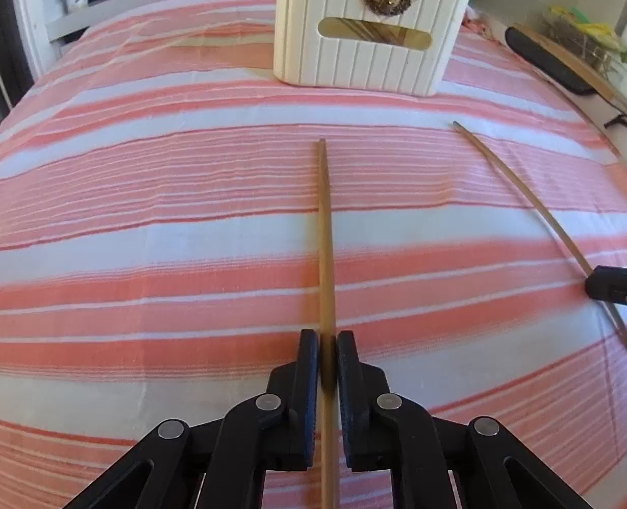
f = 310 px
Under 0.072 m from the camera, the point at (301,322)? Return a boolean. False
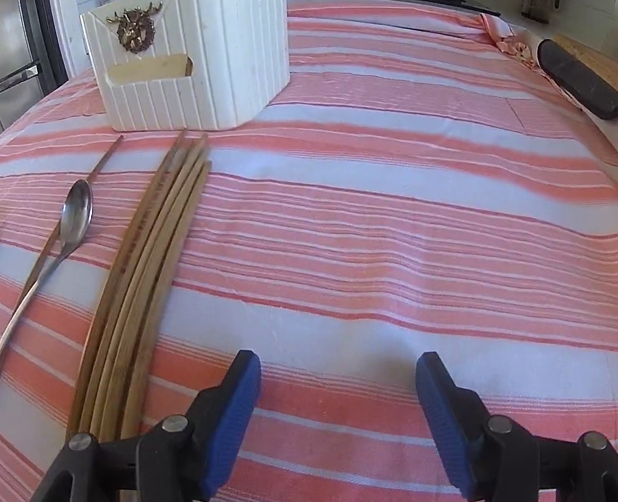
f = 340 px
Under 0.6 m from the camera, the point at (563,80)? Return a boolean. True
